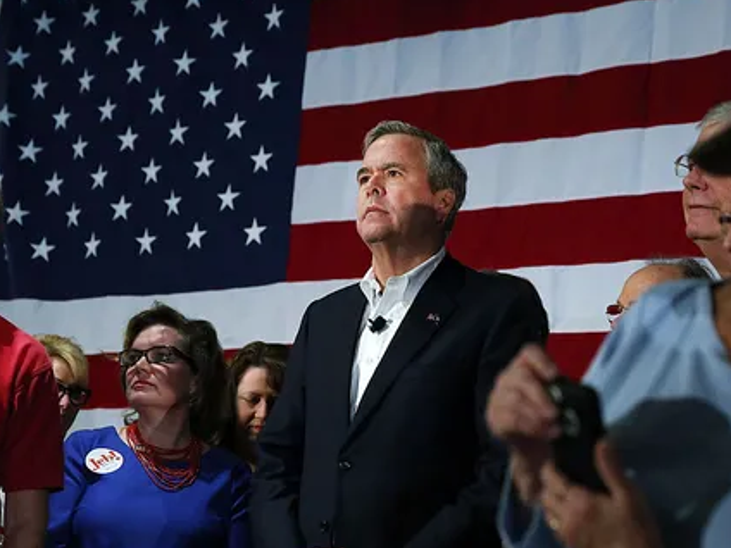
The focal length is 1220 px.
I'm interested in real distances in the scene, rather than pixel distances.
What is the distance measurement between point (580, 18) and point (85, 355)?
219 centimetres

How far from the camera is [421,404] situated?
249cm

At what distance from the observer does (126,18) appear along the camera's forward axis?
5212mm

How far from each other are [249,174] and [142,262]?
1.95ft

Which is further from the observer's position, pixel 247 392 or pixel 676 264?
pixel 247 392

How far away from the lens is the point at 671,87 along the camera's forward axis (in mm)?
3816

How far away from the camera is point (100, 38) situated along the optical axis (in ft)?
17.2

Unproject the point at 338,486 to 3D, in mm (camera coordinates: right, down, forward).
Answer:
(-55, 436, 2504)

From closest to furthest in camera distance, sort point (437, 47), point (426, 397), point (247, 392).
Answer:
point (426, 397)
point (247, 392)
point (437, 47)

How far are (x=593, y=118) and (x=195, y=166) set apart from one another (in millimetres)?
1696

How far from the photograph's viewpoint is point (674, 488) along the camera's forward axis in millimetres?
904

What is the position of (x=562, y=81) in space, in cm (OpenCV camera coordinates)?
(65, -63, 403)

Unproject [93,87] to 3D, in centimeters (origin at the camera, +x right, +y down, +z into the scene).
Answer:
(-115, -79, 522)

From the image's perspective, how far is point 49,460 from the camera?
274 centimetres

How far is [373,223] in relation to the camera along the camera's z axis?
281 cm

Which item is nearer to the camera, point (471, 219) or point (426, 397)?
point (426, 397)

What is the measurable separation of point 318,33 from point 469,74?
0.71 meters

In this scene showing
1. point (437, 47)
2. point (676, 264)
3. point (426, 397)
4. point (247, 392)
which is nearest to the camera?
point (426, 397)

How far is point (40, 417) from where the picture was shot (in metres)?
2.76

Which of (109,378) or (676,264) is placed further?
(109,378)

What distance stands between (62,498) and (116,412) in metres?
1.63

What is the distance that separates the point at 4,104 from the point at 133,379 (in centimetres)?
241

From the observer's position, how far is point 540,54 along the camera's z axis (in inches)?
161
